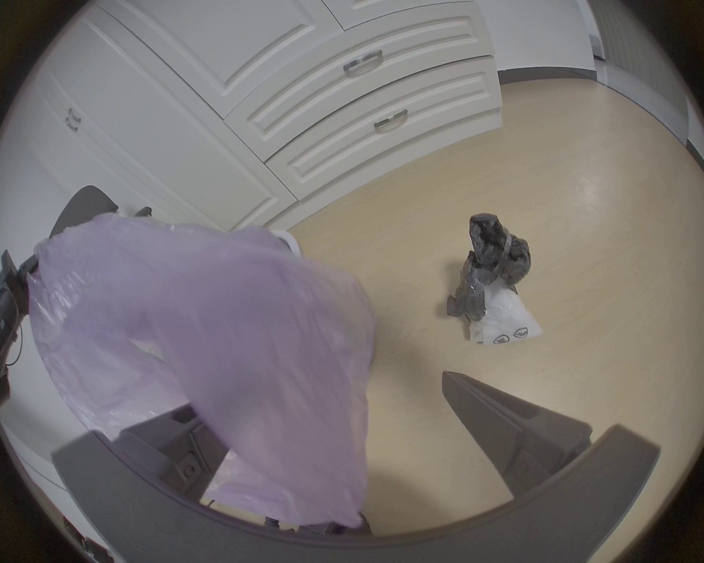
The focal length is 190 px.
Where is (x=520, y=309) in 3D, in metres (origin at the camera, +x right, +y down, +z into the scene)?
(0.228, 0.036, 0.204)

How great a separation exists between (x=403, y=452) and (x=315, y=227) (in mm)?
661

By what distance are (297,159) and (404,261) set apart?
1.509 feet

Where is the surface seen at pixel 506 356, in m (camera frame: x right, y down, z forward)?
(0.236, 0.113, 0.230)

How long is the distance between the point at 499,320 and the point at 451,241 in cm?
20.6

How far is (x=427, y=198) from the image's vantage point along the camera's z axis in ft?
1.497

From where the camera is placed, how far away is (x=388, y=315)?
366 millimetres

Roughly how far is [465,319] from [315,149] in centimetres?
59.8

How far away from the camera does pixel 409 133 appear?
0.485 metres

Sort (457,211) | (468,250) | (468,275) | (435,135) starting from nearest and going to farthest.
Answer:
(468,275) < (468,250) < (457,211) < (435,135)

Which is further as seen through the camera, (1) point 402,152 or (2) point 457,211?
(1) point 402,152

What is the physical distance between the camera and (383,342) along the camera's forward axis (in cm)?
34.5

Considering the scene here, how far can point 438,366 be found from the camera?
0.277 metres

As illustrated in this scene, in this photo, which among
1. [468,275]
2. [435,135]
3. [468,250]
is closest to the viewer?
[468,275]

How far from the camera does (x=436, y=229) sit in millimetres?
400

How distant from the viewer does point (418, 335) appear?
318mm

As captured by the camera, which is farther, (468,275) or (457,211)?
(457,211)

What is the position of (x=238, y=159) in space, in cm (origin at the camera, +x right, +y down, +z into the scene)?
(-35.7, -38.4, 47.8)

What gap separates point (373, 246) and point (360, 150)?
1.079ft

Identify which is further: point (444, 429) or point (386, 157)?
point (386, 157)

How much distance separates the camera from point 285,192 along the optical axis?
0.611 m

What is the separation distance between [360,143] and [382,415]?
69.2cm

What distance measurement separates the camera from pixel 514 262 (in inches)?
6.14
